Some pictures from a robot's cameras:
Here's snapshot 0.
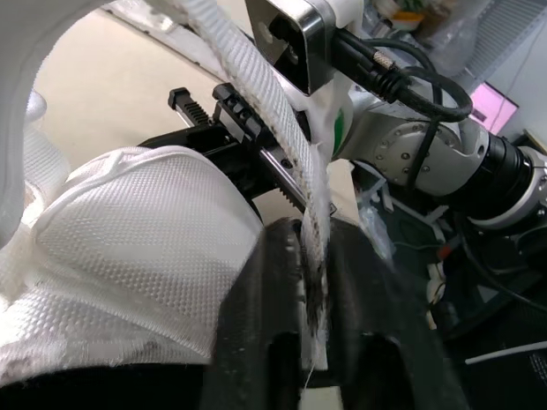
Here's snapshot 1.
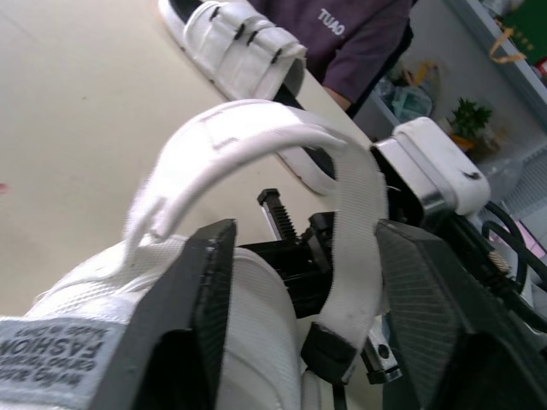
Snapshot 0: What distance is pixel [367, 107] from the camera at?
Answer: 21 cm
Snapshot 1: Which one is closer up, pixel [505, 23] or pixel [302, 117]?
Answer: pixel [302, 117]
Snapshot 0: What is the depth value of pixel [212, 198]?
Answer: 13 cm
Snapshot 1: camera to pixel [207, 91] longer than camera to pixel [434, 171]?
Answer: yes
